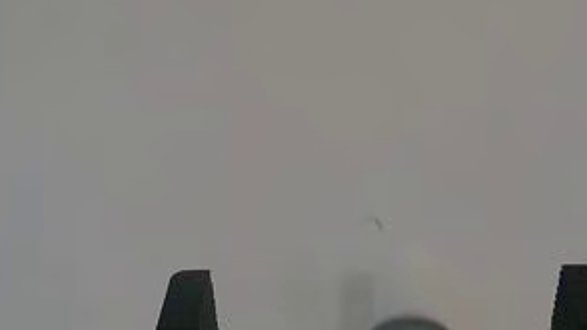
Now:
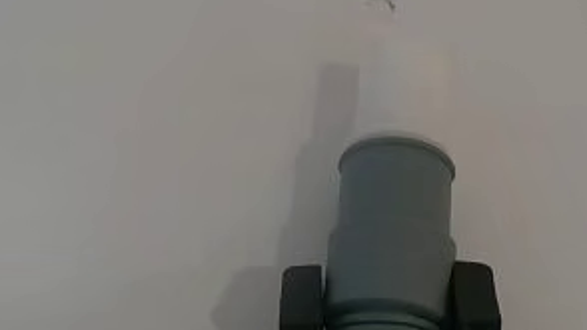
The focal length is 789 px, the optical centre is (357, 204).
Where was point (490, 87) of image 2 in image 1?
[455, 270]
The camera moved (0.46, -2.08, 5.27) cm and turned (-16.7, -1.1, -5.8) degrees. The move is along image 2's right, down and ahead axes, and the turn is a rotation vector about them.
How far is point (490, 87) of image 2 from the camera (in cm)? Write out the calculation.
In image 1: (455, 270)
Lens distortion: small
Without the rotation = (455, 270) rotated by (16.7, 1.1, 5.8) degrees = (477, 48)
Shift in y = 48 − 87 = -39 px
Pixels from centre = 48 − 204 = -156 px
Depth = (focal length × move down − pixels from centre × move ahead) / shift = (789 × (-2.08) − (-156) × 5.27) / (-39) = (-1641.12 − (-822.12)) / (-39) = -819 / (-39) = 21.0 cm
